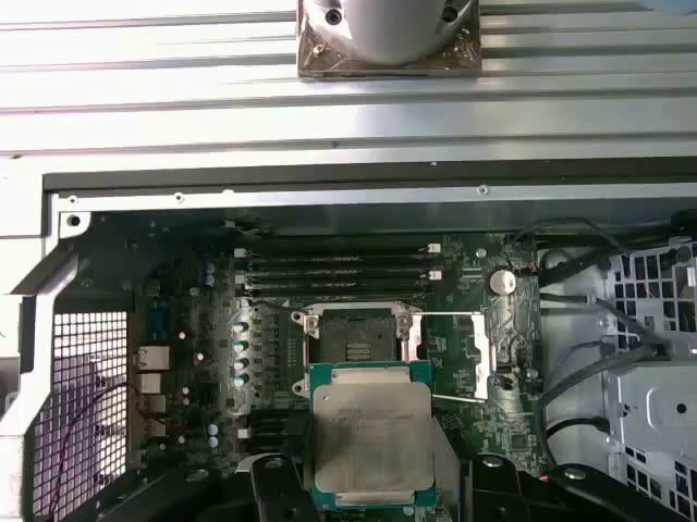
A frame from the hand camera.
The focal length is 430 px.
(1) i need the depth for the cpu cover at [457, 355]
Report lengths in centimeters.
Solution: 33.5 centimeters
(2) How far away does the surface at [207, 306] sit from the point where this was shot (centimeters)?
Solution: 34.1 centimeters
(3) what is distance of the surface at [680, 50] to the camera
Report lengths in centimeters.
Solution: 36.2 centimeters
(4) Kindly provide the distance between the cpu cover at [457, 355] and the surface at [680, 50]. Report lengths in centimeters.
Solution: 32.0 centimeters
(5) Which one is closer up, the surface at [137, 179] or the surface at [612, 54]?
Solution: the surface at [137, 179]
(6) What's the camera's distance to the surface at [583, 260] (centimeters)?
Solution: 34.5 centimeters
(7) distance from camera to the surface at [552, 169] (centimeters)?
Solution: 19.3 centimeters
(8) depth of the surface at [170, 59]
Report lengths in centimeters.
Solution: 37.6 centimeters
